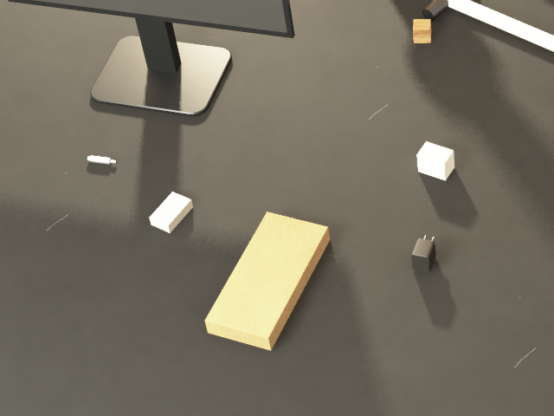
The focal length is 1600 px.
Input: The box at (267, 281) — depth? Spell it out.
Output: two hundred forty-three centimetres
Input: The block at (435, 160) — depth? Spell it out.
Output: two hundred fifty-five centimetres
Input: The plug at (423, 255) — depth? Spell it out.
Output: two hundred forty-two centimetres
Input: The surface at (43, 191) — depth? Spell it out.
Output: two hundred sixty-seven centimetres
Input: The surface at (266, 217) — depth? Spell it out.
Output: two hundred fifty-two centimetres
